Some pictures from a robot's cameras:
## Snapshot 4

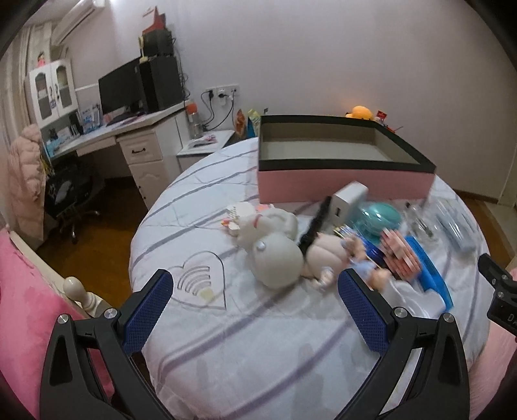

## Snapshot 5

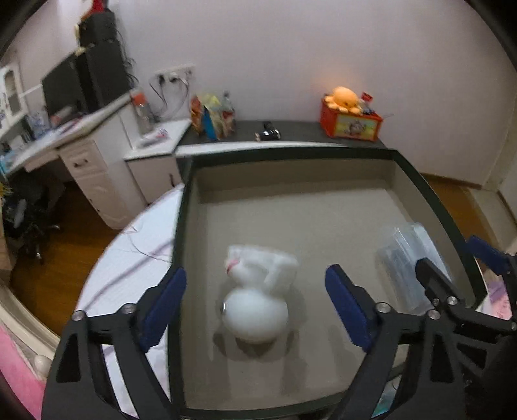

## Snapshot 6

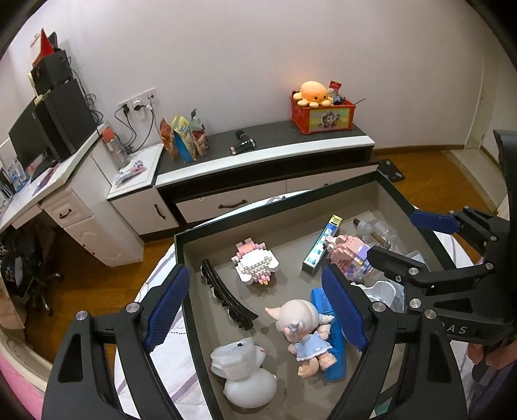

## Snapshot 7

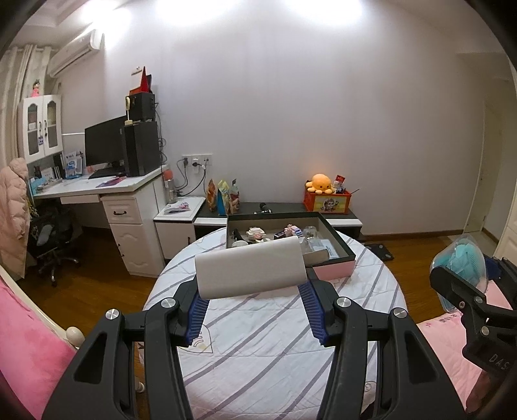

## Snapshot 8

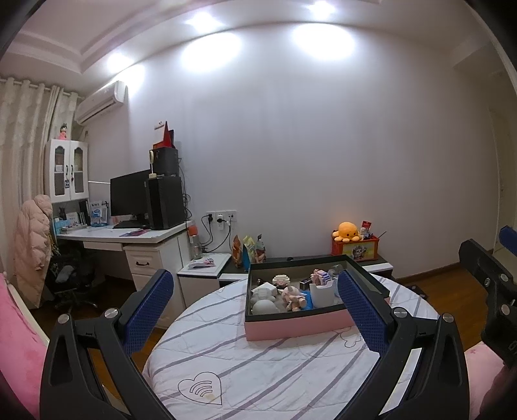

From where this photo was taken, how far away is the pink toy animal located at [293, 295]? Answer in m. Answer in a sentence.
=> The camera is 0.349 metres from the pink toy animal located at [293, 295].
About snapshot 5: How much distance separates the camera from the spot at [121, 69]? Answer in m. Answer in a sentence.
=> The depth is 0.701 metres.
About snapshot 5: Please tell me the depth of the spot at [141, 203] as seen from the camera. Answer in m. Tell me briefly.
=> 1.068 metres from the camera.
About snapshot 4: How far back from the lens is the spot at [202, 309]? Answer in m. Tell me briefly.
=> Looks like 0.148 metres.
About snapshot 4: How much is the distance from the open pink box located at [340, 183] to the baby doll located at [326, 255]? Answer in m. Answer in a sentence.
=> The distance is about 0.118 metres.
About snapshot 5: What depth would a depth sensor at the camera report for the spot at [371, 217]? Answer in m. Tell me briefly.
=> 0.211 metres or so.
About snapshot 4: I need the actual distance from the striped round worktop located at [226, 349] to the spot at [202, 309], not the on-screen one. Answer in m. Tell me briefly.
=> Somewhere around 0.041 metres.
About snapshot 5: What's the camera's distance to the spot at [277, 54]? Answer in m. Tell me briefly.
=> Approximately 0.807 metres.
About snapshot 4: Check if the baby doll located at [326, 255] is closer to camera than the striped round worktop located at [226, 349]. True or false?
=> False.
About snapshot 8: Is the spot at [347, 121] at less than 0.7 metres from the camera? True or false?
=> False.
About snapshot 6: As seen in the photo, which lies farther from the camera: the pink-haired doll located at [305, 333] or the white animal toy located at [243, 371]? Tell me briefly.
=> the pink-haired doll
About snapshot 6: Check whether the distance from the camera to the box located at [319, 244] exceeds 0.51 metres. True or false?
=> False.
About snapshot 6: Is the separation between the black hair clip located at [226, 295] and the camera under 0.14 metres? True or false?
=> False.
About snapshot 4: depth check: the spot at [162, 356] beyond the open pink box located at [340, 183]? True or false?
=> False.
